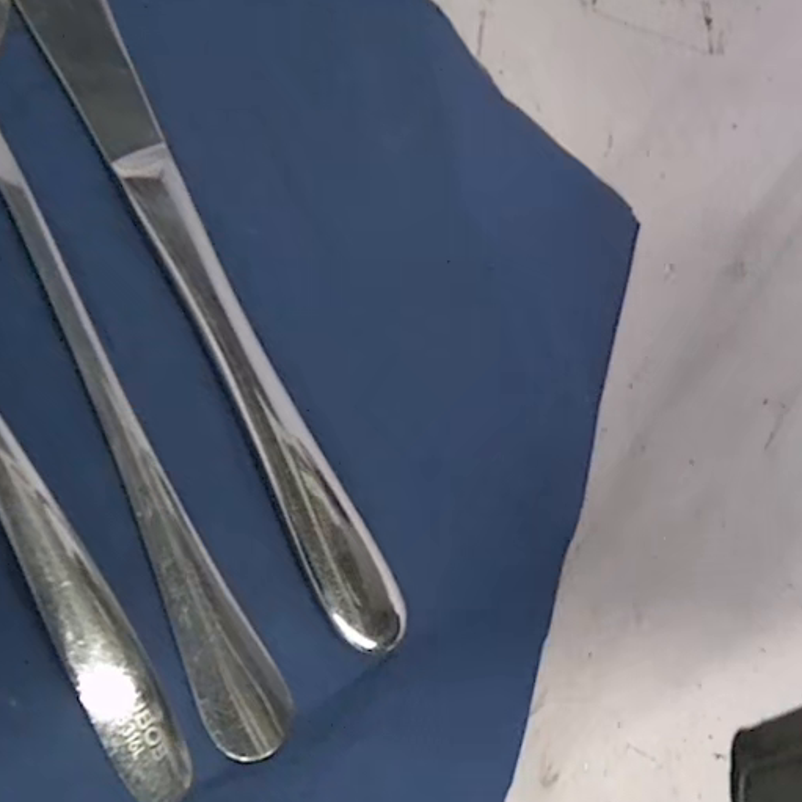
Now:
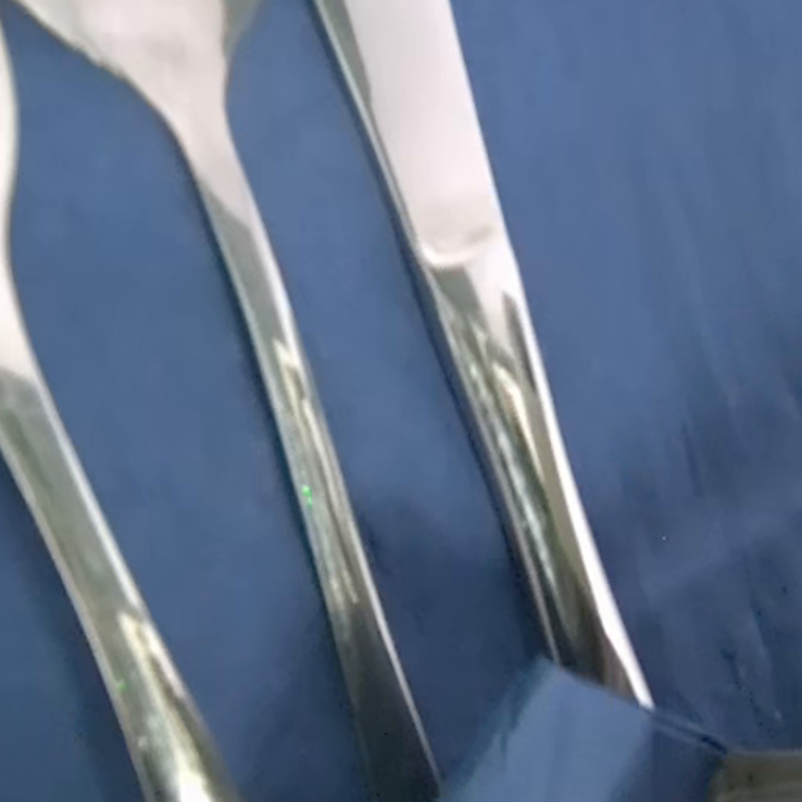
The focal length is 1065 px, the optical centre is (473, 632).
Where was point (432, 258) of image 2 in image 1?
[123, 172]
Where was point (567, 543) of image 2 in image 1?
[239, 340]
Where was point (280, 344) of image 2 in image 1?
[32, 222]
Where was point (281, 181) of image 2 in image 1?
[23, 131]
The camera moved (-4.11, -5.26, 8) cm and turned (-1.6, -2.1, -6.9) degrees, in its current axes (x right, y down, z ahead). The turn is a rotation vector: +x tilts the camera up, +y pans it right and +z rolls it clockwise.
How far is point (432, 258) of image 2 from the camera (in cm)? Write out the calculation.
Same point in image 1: (123, 172)
Lens distortion: small, but non-square pixels can throw off triangulation
Depth by eye ≈ 11.0 cm
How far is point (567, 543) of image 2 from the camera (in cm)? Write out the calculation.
Same point in image 1: (239, 340)
Lens distortion: small, but non-square pixels can throw off triangulation
Depth by eye ≈ 12.3 cm
